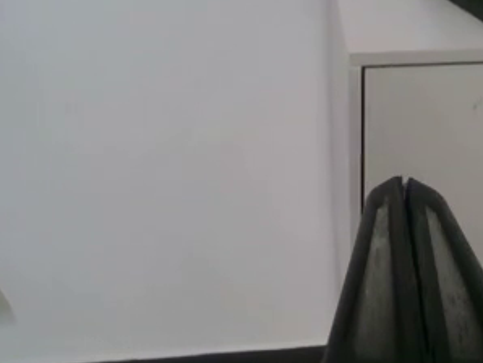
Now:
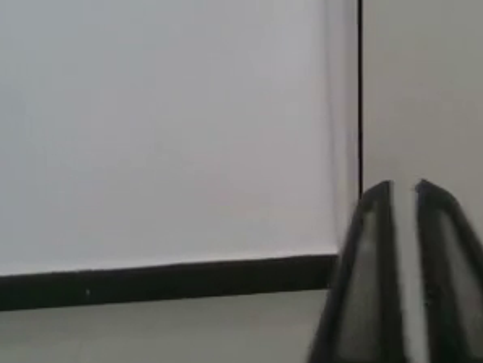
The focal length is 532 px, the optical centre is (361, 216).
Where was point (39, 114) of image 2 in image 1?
[102, 255]
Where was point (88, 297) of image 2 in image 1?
out of view
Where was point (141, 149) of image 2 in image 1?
[184, 277]
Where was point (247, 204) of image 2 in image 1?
[269, 312]
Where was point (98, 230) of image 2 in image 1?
[145, 332]
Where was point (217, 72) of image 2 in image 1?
[249, 226]
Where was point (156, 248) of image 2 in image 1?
[192, 343]
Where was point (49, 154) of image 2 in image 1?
[108, 282]
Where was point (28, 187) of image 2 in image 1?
[89, 303]
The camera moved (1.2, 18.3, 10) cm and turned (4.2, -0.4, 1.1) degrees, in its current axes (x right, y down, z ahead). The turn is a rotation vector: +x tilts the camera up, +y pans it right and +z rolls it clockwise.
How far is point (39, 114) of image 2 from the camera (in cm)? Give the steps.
Same point in image 1: (102, 255)
Lens distortion: small
Corrected for the turn = (102, 255) rotated by (-4.2, 0.4, -1.1) degrees = (106, 299)
Disparity in y = 299 - 114 = 185 px
Pixels from centre = 299 - 216 = 83 px
Depth = (focal length * move down - pixels from centre * move ahead) / disparity = (532 * 18.3 - 83 * 10) / 185 = (9735.6 - 830) / 185 = 8905.6 / 185 = 48.1 cm
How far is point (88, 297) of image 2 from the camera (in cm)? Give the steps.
Same point in image 1: out of view, so can't triangulate
Depth ~ 58.6 cm
